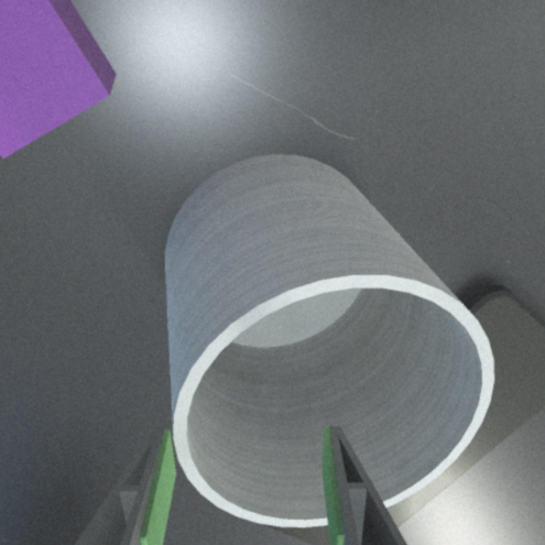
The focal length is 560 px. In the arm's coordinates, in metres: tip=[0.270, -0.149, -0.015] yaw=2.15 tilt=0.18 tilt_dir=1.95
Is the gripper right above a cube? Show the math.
Cube: pixel (26, 68)
Going straight down, the gripper lands at: (212, 274)
Gap right in the image ≈ -0.041 m
Gap up in the image ≈ 0.074 m
Image right, in the arm's axes = (cos(yaw), sin(yaw)) = (cos(2.15), sin(2.15)) = (-0.547, 0.837)
Image up, in the arm's axes = (-sin(yaw), cos(yaw)) = (-0.837, -0.547)
Move = gap right × image right + gap up × image up = -0.041 × (-0.547, 0.837) + 0.074 × (-0.837, -0.547) = (-0.040, -0.075) m
Target = tip + move = (0.270, -0.149) + (-0.040, -0.075) = (0.230, -0.224) m
Length of the move = √((-0.040)² + (-0.075)²) = 0.085 m
Lined up (within 0.02 m)? 0.085 ≥ 0.02, so no
